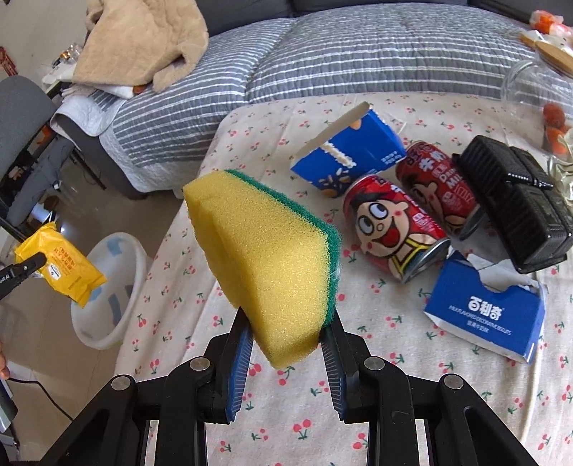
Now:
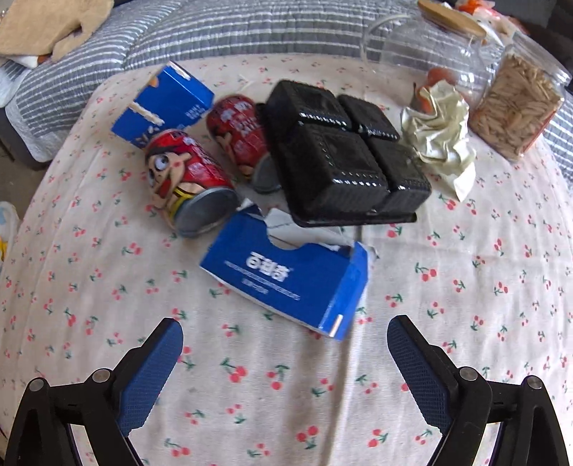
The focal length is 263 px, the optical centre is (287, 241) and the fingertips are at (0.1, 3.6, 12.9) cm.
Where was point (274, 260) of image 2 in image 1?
[490, 303]
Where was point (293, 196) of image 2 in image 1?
[510, 247]
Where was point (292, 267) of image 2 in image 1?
[503, 307]
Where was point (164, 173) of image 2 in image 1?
[387, 222]
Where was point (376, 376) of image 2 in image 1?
[548, 391]
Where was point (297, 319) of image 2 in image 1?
[510, 351]
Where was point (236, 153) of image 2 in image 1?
[445, 203]
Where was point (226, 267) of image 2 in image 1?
[451, 312]
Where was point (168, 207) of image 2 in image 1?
[397, 256]
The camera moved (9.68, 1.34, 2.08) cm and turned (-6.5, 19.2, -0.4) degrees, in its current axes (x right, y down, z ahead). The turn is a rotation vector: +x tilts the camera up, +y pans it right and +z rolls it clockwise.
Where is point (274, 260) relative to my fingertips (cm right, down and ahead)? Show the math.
Same point in image 1: (490, 303)
Lens distortion: too large to triangulate
Depth ≈ 16.5 cm
Right of the camera = (x − centre x) × depth ÷ focal length = (274 − 287) × 16.5 ÷ 263 = -0.8 cm
Down from the camera = (y − centre y) × depth ÷ focal length = (260 − 241) × 16.5 ÷ 263 = 1.2 cm
From the fingertips = (right, down, depth) − fingertips = (-0.8, 1.2, 16.5) − (0.1, 3.6, 12.9) = (-0.9, -2.4, 3.6) cm
Is that point where the fingertips would close? no
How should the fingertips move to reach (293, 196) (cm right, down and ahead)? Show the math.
Same point in image 1: (510, 247)
Lens distortion: too large to triangulate
Depth ≈ 14.9 cm
Right of the camera = (x − centre x) × depth ÷ focal length = (293 − 287) × 14.9 ÷ 263 = 0.3 cm
Down from the camera = (y − centre y) × depth ÷ focal length = (196 − 241) × 14.9 ÷ 263 = -2.5 cm
From the fingertips = (right, down, depth) − fingertips = (0.3, -2.5, 14.9) − (0.1, 3.6, 12.9) = (0.2, -6.1, 2.0) cm
Is that point where the fingertips would close? no
